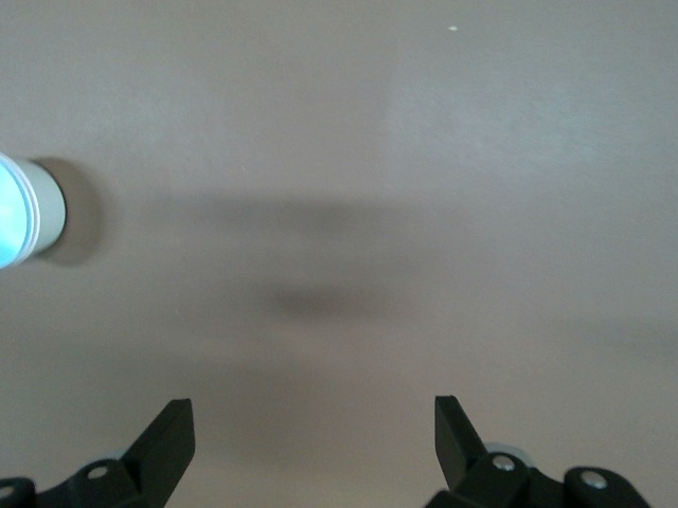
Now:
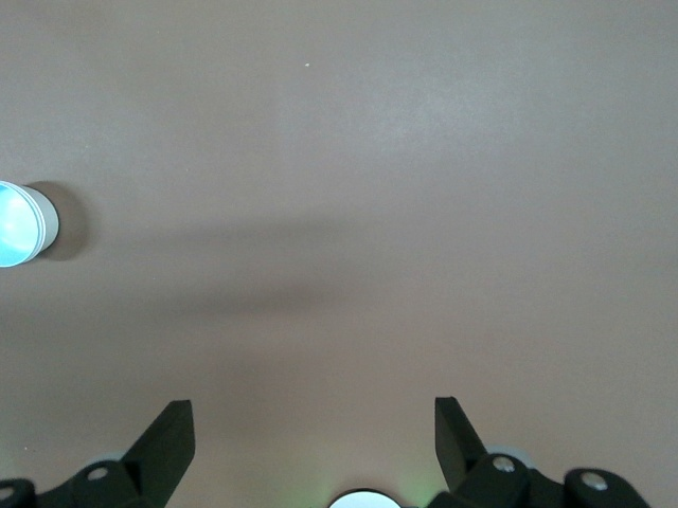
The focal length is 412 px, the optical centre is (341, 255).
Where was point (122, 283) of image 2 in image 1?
[136, 308]
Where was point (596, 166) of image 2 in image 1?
out of view
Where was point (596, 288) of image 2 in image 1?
out of view
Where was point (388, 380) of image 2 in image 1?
out of view
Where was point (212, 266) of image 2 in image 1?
[258, 308]
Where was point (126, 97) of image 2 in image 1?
[173, 50]
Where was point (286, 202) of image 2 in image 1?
[382, 234]
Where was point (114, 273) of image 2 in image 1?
[128, 294]
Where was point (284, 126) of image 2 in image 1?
[399, 117]
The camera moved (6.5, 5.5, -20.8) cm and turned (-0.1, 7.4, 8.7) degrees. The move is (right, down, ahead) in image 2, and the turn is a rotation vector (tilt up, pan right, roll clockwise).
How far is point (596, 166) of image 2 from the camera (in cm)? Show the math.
Match in image 1: out of view, so can't triangulate
Depth: about 56.6 cm
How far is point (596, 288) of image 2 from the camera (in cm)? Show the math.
Match in image 1: out of view, so can't triangulate
Depth: about 60.3 cm
